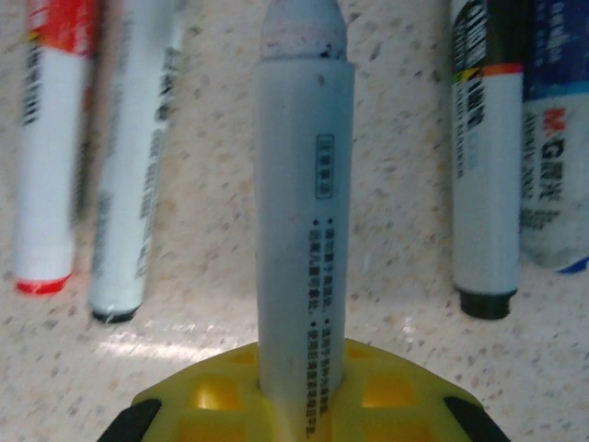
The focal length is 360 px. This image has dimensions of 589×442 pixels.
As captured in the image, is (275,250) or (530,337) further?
(530,337)

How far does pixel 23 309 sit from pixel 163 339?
0.161 feet

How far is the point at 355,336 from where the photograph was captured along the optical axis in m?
0.117

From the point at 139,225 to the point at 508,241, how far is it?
3.89 inches

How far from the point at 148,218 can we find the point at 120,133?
0.024 meters

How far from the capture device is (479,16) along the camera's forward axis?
0.271 ft

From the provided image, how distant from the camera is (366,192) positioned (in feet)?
0.350

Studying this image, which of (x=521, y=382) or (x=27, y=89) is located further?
(x=521, y=382)

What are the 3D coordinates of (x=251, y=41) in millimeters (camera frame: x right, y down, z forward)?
(-12, -51, 99)

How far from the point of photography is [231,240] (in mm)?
112

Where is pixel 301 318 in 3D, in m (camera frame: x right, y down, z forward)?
(0.001, 0.016, 0.061)

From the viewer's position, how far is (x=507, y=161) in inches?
3.46

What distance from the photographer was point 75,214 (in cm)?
10.7

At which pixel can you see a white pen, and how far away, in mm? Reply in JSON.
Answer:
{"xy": [305, 230], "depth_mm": 57}

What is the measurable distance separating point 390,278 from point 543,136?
2.17 inches

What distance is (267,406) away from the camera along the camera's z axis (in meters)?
0.067

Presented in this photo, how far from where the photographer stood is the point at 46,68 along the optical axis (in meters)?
0.089

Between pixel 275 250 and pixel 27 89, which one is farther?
pixel 27 89
